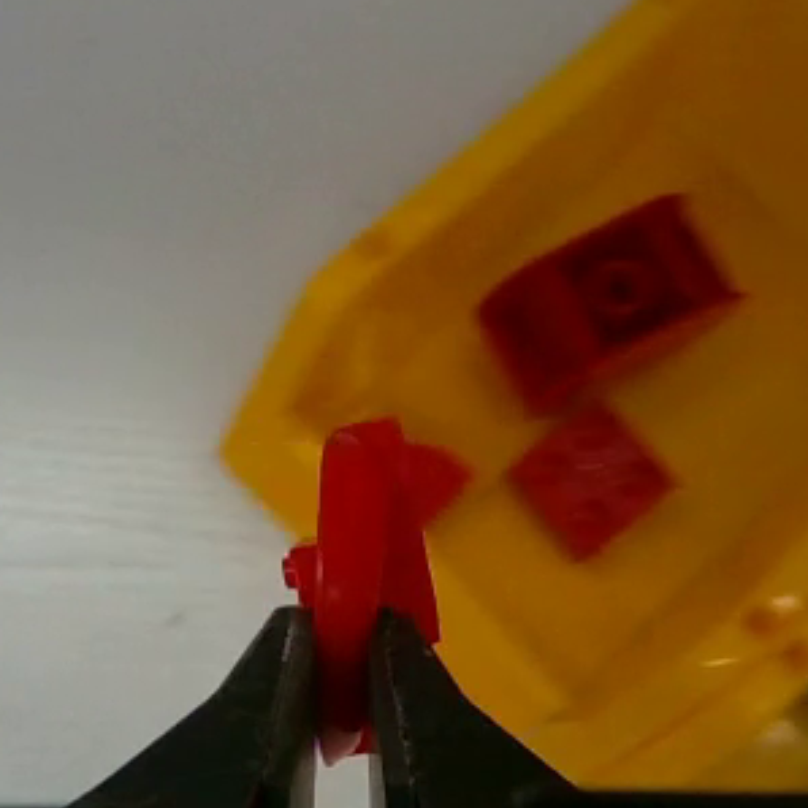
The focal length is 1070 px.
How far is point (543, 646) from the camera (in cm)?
28.7
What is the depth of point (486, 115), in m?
0.32
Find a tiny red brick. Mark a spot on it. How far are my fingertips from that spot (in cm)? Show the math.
Where the fingertips would meet: pixel (340, 633), depth ≈ 14.9 cm
Tiny red brick: pixel (587, 475), depth ≈ 27.4 cm
Ahead = object depth − fingertip depth = 27.4 − 14.9 = 12.5 cm
Right of the fingertips ≈ 6.3 cm
Down from the fingertips ≈ -2.3 cm
Distance = √(ahead² + right² + down²) = √(12.5² + 6.3² + (-2.3)²) = 14.2 cm
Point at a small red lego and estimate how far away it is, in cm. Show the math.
Pixel: (635, 286)
Opposite edges: (500, 359), (706, 250)
Size in pixels = √((706 − 500)² + (359 − 250)²) = 233 px
Physical size ≈ 5.8 cm
Depth = focal length × physical size ÷ size in pixels = 1070 × 5.8 ÷ 233 = 26.6 cm
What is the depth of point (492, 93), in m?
0.32
